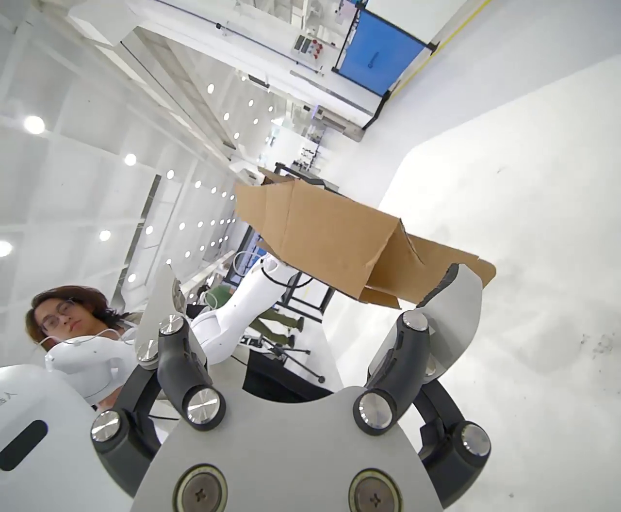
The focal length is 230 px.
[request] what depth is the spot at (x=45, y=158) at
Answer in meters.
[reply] 2.43 m
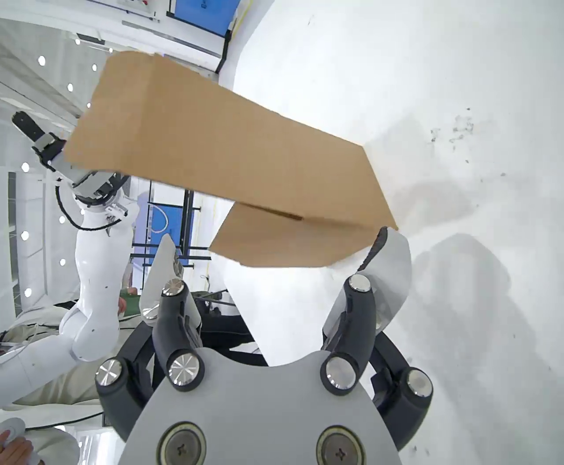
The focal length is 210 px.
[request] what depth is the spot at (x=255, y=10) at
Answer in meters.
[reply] 2.26 m
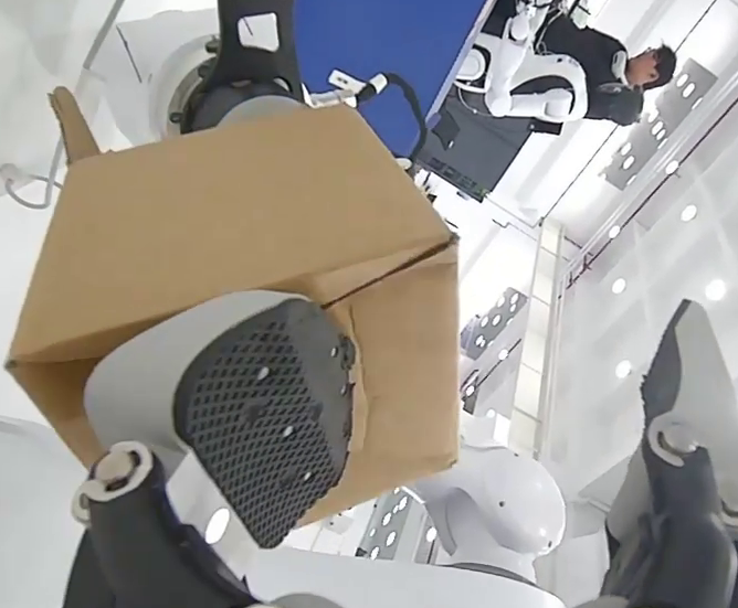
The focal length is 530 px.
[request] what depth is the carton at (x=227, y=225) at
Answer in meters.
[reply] 0.12 m
